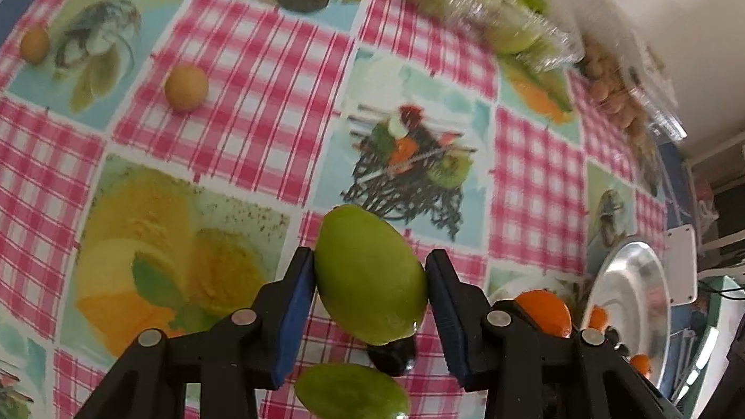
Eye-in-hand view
Question: In the real world, how wide is the green mango?
Answer: My estimate is 1.5 in.

Question: Report the point-to-point distance between the dark plum seen at (393, 358) and the green mango seen at (370, 276).
Answer: ~2.9 in

Question: camera to the green mango distance pls
Answer: 4.1 in from the camera.

